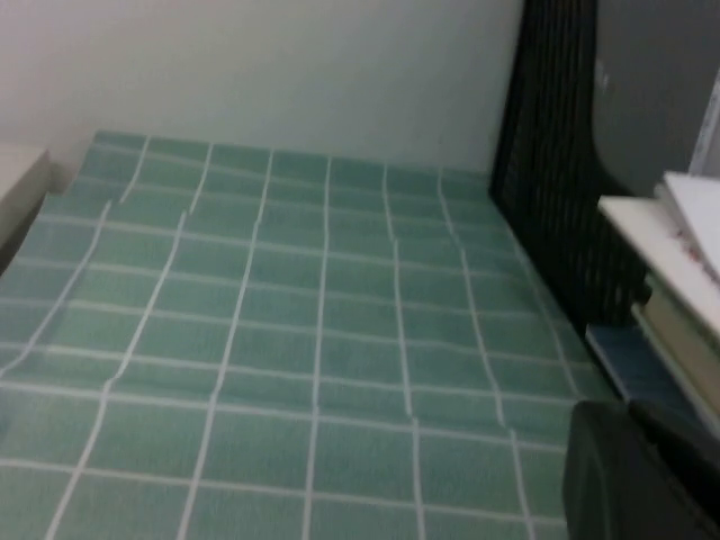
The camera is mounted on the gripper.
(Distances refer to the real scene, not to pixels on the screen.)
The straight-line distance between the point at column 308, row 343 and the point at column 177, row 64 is 11.7 in.
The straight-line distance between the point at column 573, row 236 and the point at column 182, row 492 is 11.7 in.
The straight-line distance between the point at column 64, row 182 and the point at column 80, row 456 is 14.5 in.
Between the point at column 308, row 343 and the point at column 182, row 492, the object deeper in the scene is the point at column 308, row 343.
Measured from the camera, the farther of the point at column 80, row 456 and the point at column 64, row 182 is the point at column 64, row 182.
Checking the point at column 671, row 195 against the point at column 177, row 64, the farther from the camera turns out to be the point at column 177, row 64.
